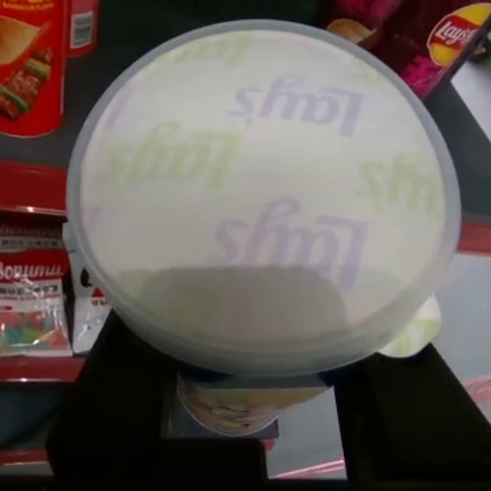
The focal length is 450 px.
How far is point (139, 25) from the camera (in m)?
0.522
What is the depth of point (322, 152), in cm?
7.8
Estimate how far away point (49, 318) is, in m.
0.703
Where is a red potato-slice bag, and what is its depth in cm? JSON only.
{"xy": [26, 328], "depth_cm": 69.0}
